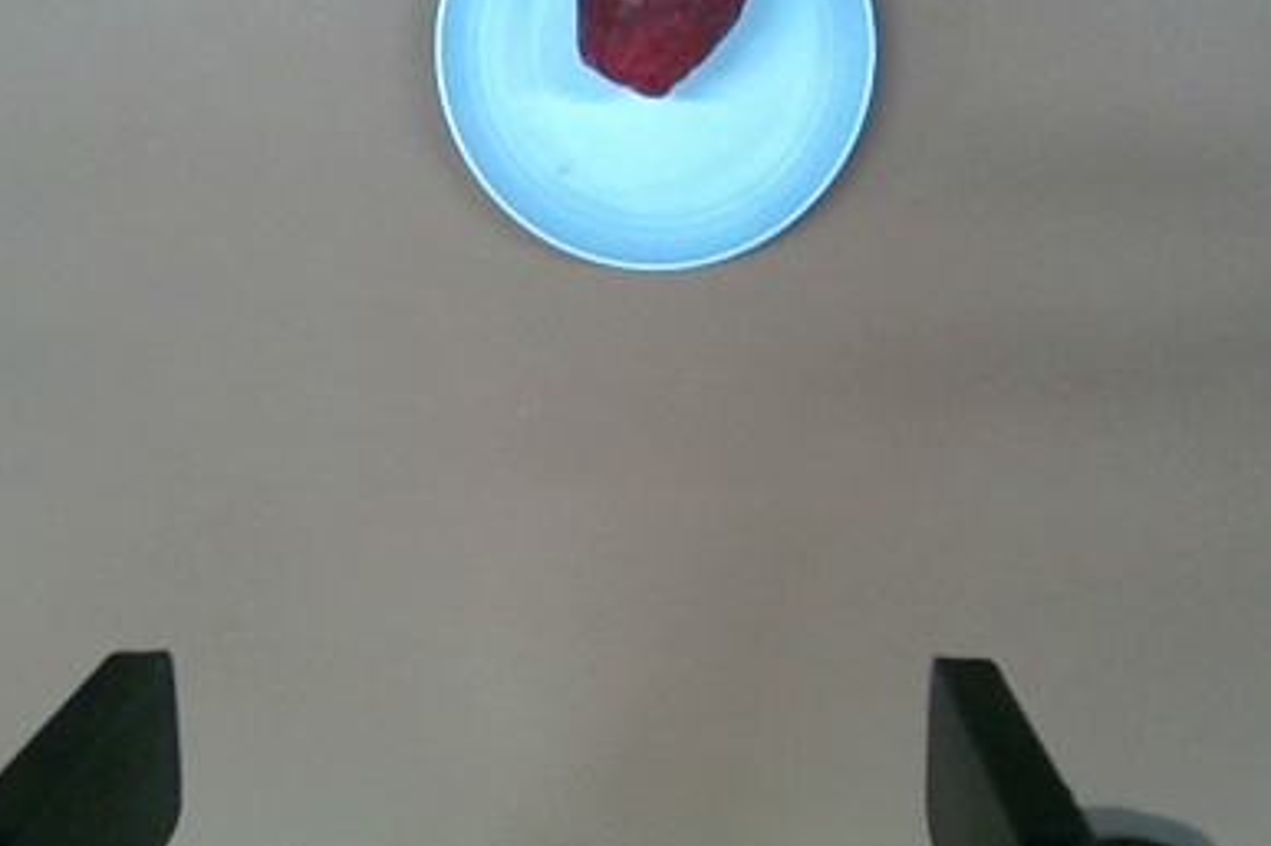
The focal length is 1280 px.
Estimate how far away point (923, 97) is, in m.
0.598
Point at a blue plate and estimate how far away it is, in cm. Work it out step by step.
Position in the image: (627, 179)
Opposite edges: (436, 47), (874, 47)
Size in the image = 874 - 436 = 438 px
Actual size ≈ 19.9 cm
Distance = focal length · actual size / size in the image = 1280 · 19.9 / 438 = 58.2 cm
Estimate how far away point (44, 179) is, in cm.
63.4
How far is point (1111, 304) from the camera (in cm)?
61.2
